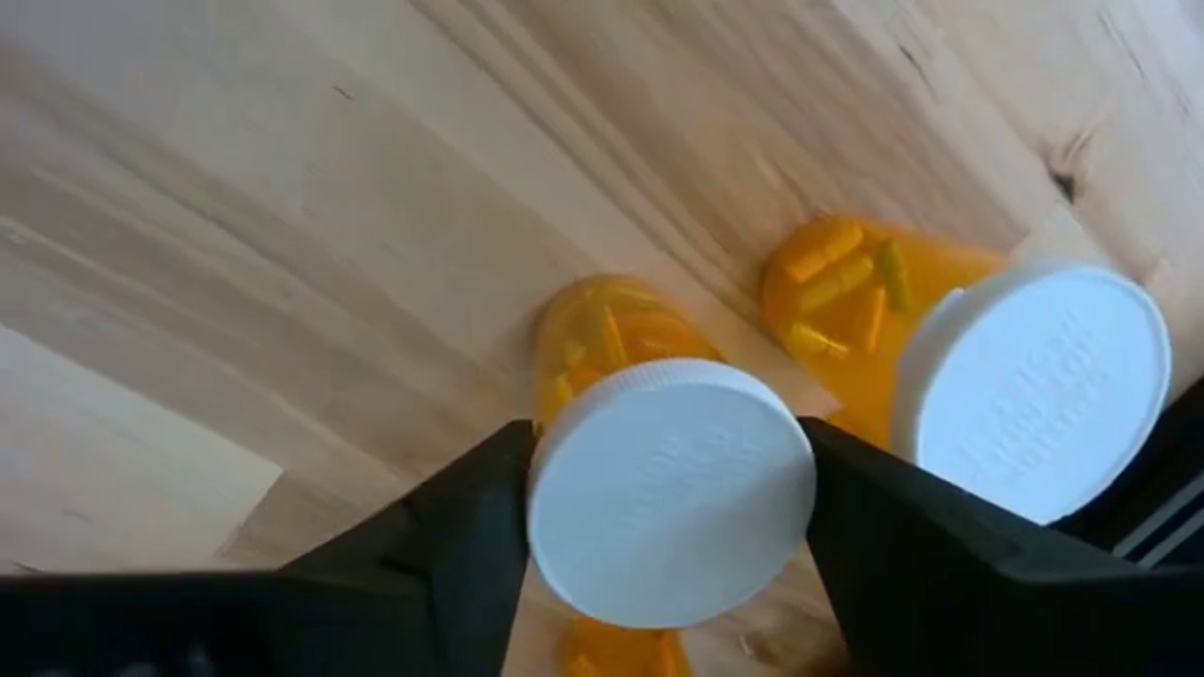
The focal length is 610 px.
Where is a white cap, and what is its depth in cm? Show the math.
Location: (674, 463)
Edge pixels: (531, 493), (813, 493)
Apparent size = 813 - 531 = 282 px
Actual size ~ 4.1 cm
Depth = focal length * actual size / apparent size = 610 * 4.1 / 282 = 8.9 cm
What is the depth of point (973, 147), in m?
0.15
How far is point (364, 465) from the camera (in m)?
0.16
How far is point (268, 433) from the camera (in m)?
0.15
